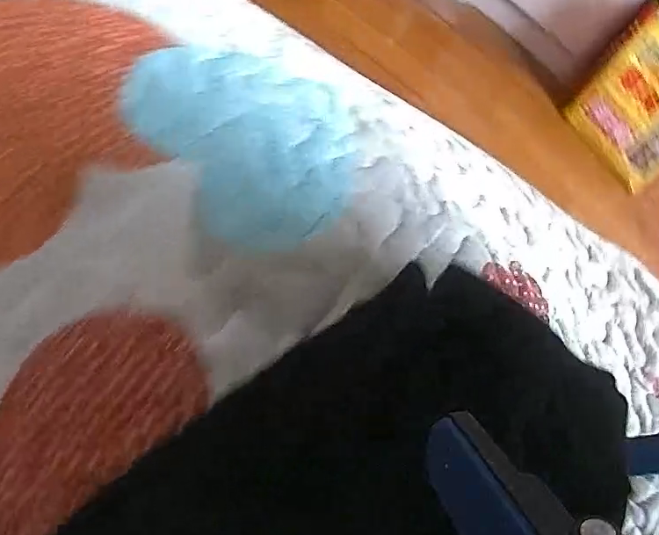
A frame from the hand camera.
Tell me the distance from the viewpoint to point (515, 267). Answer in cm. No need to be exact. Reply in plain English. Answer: Seen from the camera, point (515, 267) lies at a depth of 23 centimeters.
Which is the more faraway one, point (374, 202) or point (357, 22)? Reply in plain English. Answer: Between point (374, 202) and point (357, 22), the one lying at greater depth is point (357, 22).
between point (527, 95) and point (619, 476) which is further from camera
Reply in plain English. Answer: Between point (619, 476) and point (527, 95), the one that lies farther from the camera is point (527, 95).
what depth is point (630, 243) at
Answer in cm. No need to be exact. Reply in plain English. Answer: The depth of point (630, 243) is 109 centimeters.
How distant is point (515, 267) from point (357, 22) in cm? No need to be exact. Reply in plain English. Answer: The estimated distance from point (515, 267) to point (357, 22) is 96 centimeters.
